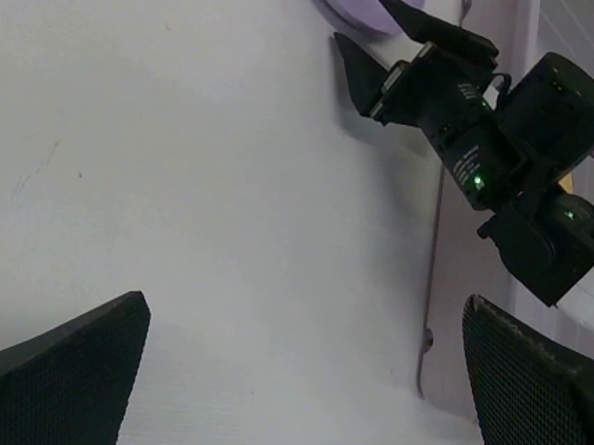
**Question:** How far from the camera would you say the point at (443, 265) is (metres)?
**Answer:** 0.584m

**Question:** What is the distance between the camera and the point at (450, 295) (metres)?
**Answer:** 0.565m

**Question:** So how far away from us is the point at (233, 433) in this picture (metres)?
**Answer:** 0.406m

**Question:** Which would the camera see as farther away: the point at (238, 374) or the point at (349, 397)?
**Answer:** The point at (349, 397)

**Question:** does the camera sit more than 0.32m from the point at (215, 164)
**Answer:** Yes

**Question:** From where this photo was taken, how far away is the point at (525, 271) (metres)?
**Answer:** 0.393m

